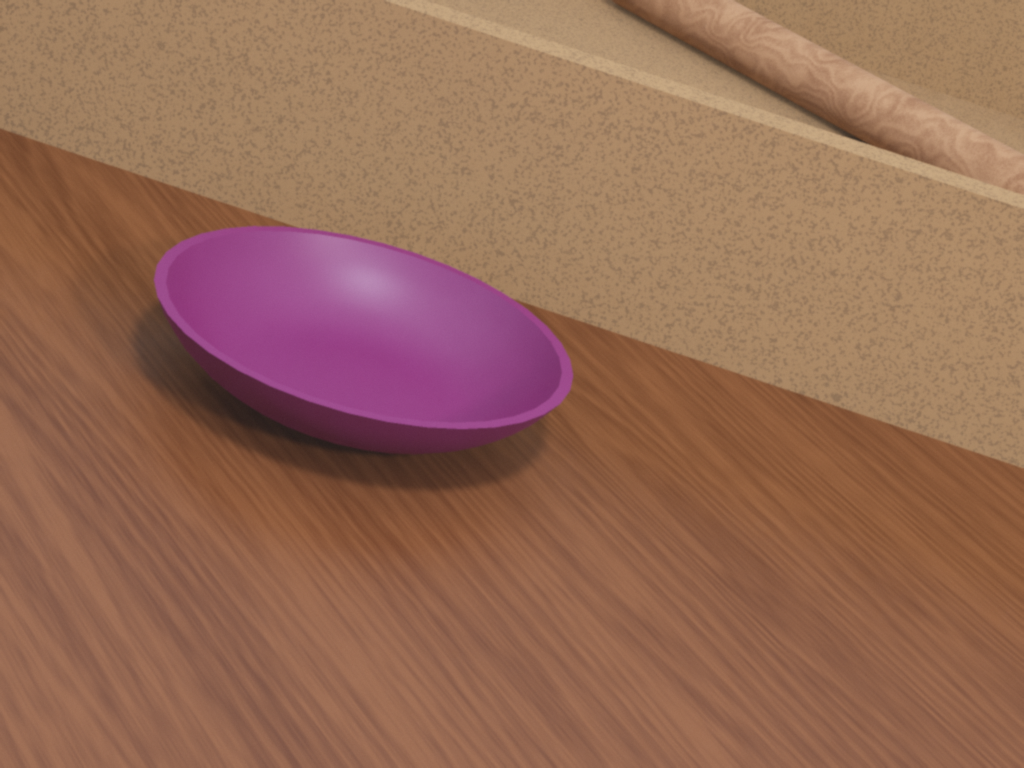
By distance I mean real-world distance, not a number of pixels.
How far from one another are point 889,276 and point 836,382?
0.120ft

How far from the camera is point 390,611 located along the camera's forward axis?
0.506 m

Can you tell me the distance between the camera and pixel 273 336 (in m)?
0.606

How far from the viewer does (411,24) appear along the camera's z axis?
0.659 m

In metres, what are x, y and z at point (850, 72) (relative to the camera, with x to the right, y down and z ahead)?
(0.136, -0.125, 0.921)

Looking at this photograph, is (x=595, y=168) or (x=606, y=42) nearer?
(x=595, y=168)

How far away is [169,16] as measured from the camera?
67.1cm

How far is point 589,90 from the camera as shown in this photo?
0.657 meters

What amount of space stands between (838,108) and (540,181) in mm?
282

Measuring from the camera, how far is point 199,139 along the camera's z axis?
0.684 meters

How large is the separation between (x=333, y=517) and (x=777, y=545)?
0.121 meters

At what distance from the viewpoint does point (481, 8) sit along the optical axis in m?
0.946

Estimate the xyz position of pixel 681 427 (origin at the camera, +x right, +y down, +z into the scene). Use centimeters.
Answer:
(4.7, 1.2, 63.6)

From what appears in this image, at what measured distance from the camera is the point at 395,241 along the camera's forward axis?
685 millimetres

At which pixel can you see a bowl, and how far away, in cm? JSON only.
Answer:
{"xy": [360, 339], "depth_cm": 61.9}

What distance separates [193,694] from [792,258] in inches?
10.73

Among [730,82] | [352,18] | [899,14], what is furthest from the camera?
[899,14]

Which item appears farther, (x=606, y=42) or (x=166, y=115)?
(x=606, y=42)
